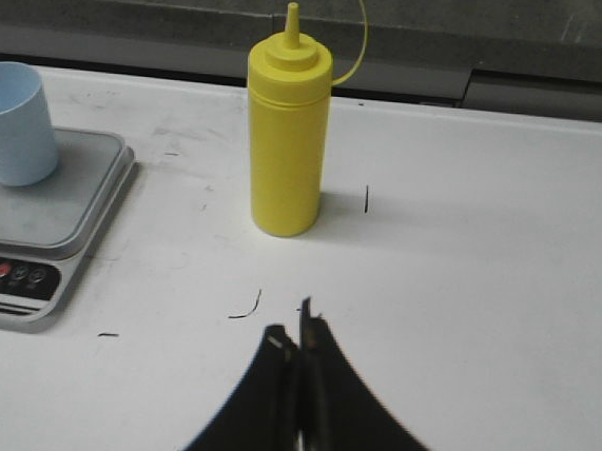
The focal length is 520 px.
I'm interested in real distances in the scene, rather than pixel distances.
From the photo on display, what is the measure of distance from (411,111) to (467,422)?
36.4 cm

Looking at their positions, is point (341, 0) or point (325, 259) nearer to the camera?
point (325, 259)

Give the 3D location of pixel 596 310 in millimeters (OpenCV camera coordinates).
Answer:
(241, 69, 436)

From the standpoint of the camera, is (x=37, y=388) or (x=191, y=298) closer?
(x=37, y=388)

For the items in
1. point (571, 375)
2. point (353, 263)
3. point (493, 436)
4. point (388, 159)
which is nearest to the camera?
point (493, 436)

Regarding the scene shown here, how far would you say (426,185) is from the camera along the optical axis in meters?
0.528

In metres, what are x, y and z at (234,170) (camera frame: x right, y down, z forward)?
(-0.068, -0.057, 0.531)

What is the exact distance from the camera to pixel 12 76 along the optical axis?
16.94 inches

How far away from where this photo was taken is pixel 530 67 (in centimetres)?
56.1

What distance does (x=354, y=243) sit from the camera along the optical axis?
0.473 m

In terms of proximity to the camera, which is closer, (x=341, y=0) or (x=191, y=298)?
(x=191, y=298)

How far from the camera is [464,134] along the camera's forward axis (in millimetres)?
587

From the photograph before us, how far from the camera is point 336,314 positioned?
0.421 meters

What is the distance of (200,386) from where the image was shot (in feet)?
1.230

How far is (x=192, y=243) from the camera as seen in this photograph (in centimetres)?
46.4

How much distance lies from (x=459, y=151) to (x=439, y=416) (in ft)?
0.987

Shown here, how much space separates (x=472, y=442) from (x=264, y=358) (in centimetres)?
31.5

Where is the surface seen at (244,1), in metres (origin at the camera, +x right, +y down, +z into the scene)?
(-0.063, -0.247, 0.572)

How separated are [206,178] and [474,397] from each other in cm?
31.3

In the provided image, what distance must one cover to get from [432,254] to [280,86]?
0.210 m

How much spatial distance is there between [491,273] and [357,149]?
0.193 metres

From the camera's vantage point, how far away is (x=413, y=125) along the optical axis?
0.593 meters

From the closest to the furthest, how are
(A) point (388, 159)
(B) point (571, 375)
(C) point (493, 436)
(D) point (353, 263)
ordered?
1. (C) point (493, 436)
2. (B) point (571, 375)
3. (D) point (353, 263)
4. (A) point (388, 159)
